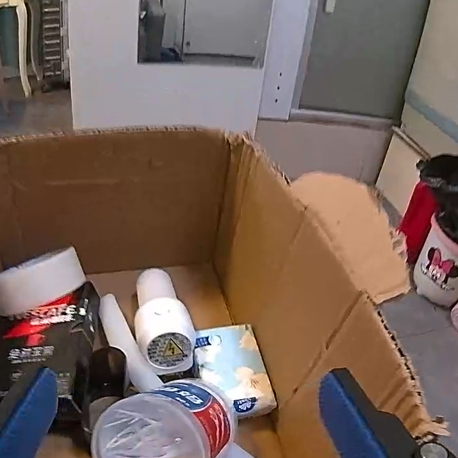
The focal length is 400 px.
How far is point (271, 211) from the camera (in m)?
0.274
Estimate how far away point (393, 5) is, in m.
1.009
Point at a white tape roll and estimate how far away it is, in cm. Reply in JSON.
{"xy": [41, 280], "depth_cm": 28.9}
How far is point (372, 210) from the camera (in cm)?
21.2
